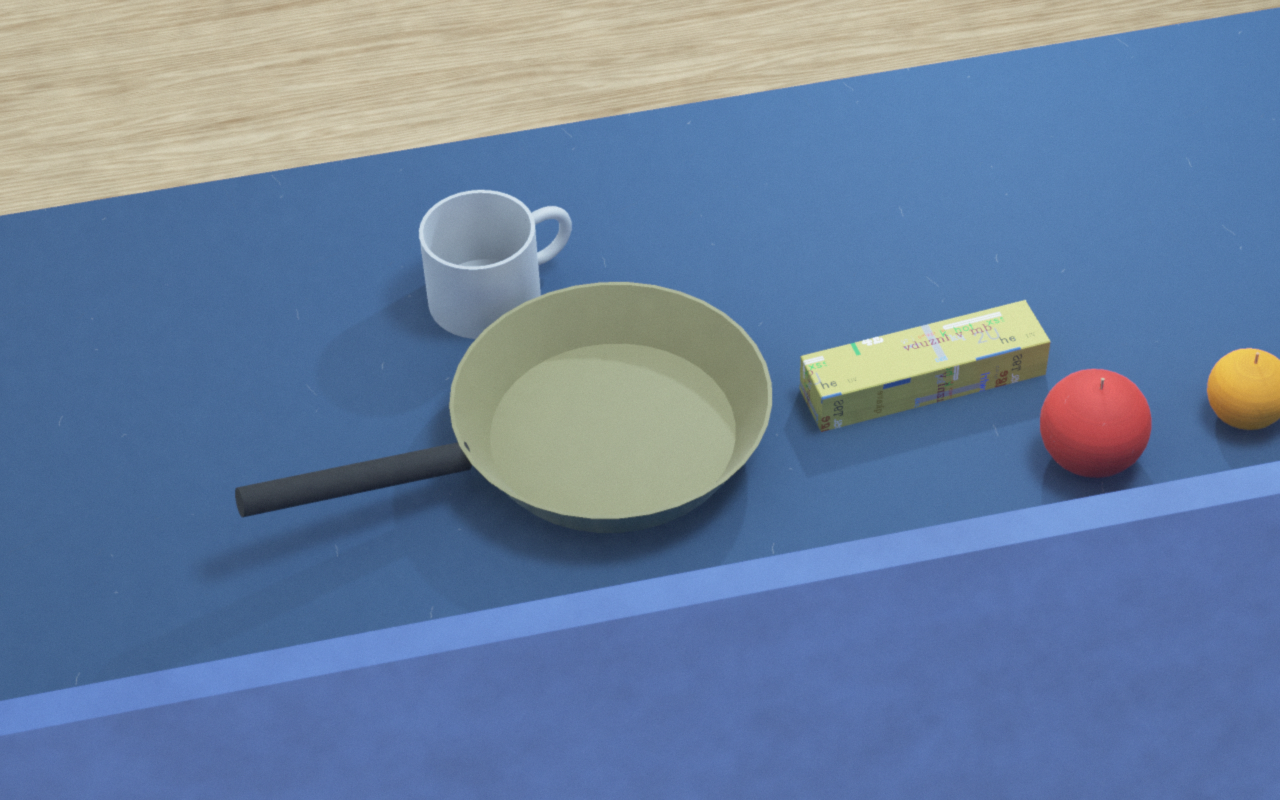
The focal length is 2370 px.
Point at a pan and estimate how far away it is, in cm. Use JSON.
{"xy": [584, 412], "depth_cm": 180.5}
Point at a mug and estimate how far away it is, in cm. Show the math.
Location: (483, 242)
Endpoints: (467, 337), (504, 194)
Span in the image = √((504 − 467)² + (337 − 194)²) = 148 px
Physical span ≈ 11.7 cm
Distance = focal length × physical span / span in the image = 2370 × 11.7 / 148 = 187.4 cm
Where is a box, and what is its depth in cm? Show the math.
Location: (923, 365)
Endpoints: (803, 396), (1046, 335)
Span in the image = √((1046 − 803)² + (396 − 335)²) = 251 px
Physical span ≈ 19.0 cm
Distance = focal length × physical span / span in the image = 2370 × 19.0 / 251 = 179.4 cm
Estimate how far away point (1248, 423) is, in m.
1.753
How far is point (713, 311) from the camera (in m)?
1.818
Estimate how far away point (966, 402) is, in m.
1.806
